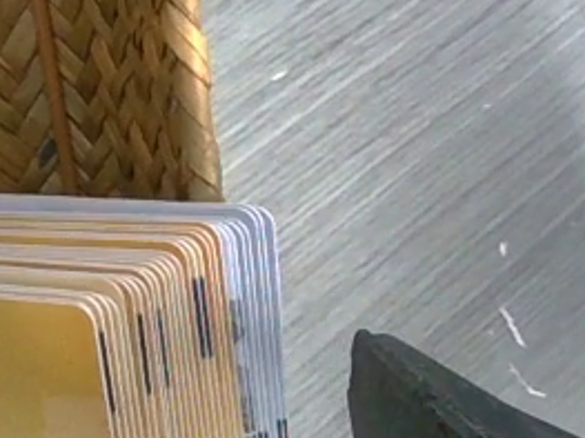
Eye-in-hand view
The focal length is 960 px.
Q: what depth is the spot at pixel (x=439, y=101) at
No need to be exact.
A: 25 cm
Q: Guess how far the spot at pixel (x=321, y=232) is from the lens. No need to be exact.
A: 24 cm
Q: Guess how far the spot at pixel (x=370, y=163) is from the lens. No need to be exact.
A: 24 cm
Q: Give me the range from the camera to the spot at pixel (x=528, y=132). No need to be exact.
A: 27 cm
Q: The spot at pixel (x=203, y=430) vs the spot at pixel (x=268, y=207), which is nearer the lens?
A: the spot at pixel (x=203, y=430)
